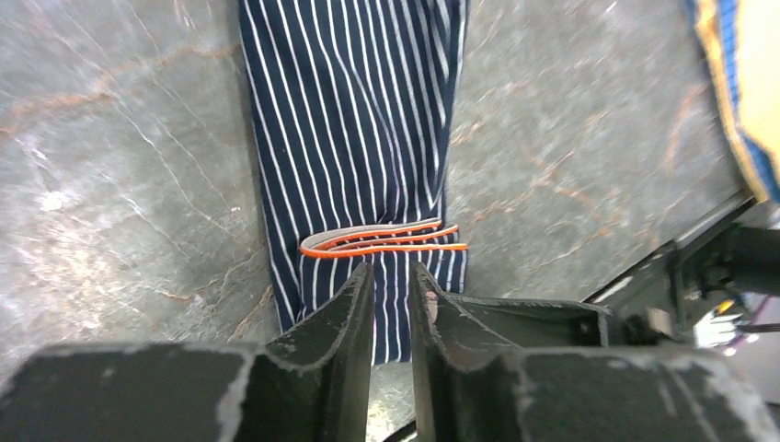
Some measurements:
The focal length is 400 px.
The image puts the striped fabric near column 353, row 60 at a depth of 18.3 cm.
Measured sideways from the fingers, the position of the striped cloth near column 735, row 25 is 27.8 cm right.
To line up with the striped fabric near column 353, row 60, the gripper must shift left.
